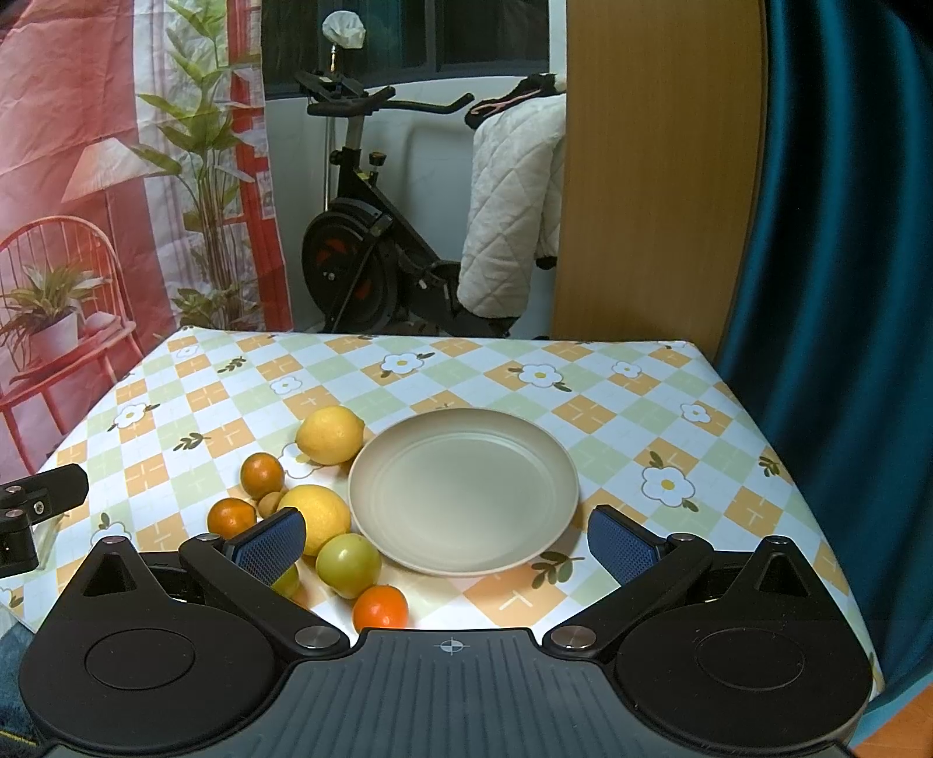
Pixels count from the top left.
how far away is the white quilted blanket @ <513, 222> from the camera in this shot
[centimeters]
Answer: 81.7 cm or so.
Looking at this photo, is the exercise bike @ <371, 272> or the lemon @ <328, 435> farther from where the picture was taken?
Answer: That's the exercise bike.
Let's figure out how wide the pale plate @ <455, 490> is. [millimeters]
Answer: About 192 mm.
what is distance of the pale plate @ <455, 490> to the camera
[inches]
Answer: 15.0 in.
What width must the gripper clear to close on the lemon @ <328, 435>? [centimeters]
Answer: That'd be about 5.7 cm.
